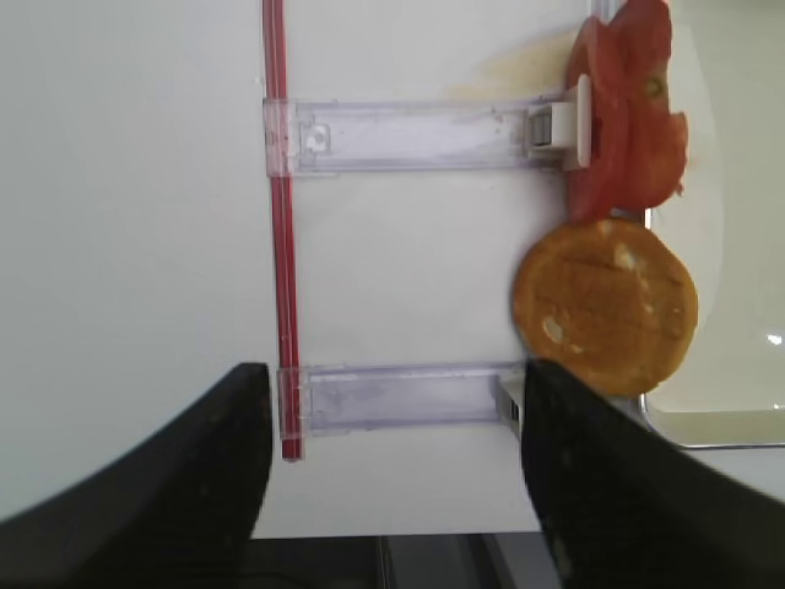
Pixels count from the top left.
the tray stand tomato slices at (626, 111) side relative to gripper (left/right)	right
wrist-cam vertical offset from the tool axis to the tray stand tomato slices at (626, 111)	up by 3.8 centimetres
remaining fingertip advance to the tray stand tomato slices at (626, 111)	15.9 centimetres
